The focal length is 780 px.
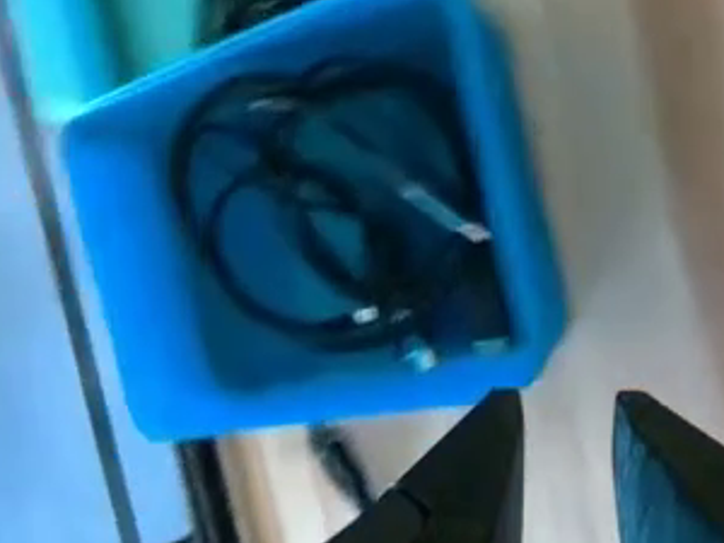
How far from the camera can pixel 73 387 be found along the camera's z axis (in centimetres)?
208.7

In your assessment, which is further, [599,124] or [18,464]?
[18,464]

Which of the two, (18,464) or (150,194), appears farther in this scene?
(18,464)

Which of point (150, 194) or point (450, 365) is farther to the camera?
point (150, 194)

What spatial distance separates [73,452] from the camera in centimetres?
213.1

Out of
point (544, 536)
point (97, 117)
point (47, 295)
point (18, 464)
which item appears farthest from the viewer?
point (18, 464)

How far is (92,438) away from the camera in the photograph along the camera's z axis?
207.4 centimetres

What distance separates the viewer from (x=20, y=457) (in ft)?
7.438

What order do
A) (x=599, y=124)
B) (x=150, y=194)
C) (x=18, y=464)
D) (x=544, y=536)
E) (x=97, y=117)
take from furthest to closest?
(x=18, y=464) → (x=150, y=194) → (x=97, y=117) → (x=544, y=536) → (x=599, y=124)

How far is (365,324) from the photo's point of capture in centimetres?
43.4

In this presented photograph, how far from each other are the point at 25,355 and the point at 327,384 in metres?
1.925

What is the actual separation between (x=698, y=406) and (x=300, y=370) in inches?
9.33

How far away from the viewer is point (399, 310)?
0.416m

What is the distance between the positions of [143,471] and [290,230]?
67.25 inches

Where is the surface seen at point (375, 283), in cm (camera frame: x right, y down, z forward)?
(0.9, 0.7, 42.1)

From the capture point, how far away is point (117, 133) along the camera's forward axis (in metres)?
0.487

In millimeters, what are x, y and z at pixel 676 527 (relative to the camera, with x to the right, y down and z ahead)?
(31, 25, 72)

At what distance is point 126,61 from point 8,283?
1820 mm

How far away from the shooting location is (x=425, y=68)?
15.77 inches

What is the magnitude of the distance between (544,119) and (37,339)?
2.000 metres

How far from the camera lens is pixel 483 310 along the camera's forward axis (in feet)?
1.324

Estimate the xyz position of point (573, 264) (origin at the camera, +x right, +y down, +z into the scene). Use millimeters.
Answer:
(104, -4, 376)

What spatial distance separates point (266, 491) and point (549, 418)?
0.209 meters
